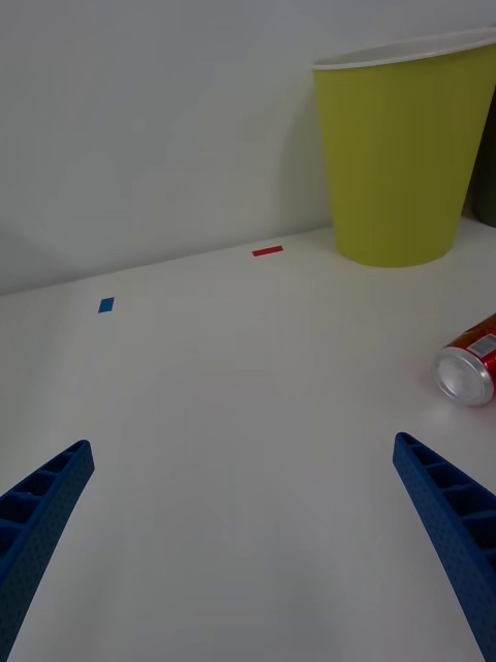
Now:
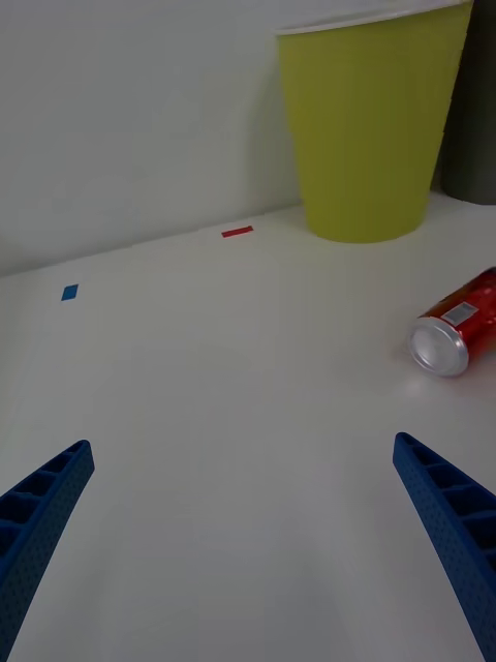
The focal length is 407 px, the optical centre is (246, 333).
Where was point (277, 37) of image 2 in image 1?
[313, 72]
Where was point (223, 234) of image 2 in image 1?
[254, 253]
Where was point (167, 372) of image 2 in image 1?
[197, 388]
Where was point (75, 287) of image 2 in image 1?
[112, 299]
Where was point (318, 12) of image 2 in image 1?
[355, 45]
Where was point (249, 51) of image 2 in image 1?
[286, 80]
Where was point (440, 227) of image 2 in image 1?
[470, 253]
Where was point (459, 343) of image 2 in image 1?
[484, 374]
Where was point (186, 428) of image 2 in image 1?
[214, 443]
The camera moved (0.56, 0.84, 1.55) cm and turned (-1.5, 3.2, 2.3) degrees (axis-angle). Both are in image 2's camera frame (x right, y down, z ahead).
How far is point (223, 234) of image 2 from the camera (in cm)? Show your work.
In image 1: (254, 253)
Lens distortion: small
With the camera's turn undone = (254, 253) rotated by (1.5, -3.2, -2.3) degrees = (228, 242)
Disparity in y = 242 − 234 = 8 px, too small to triangulate
Depth by eye ≈ 60.1 cm
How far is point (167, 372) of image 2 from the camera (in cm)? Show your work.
In image 1: (197, 388)
Lens distortion: small
With the camera's turn undone = (197, 388) rotated by (1.5, -3.2, -2.3) degrees = (176, 380)
Disparity in x = 176 − 167 = 9 px, too small to triangulate
Depth by eye ≈ 37.9 cm
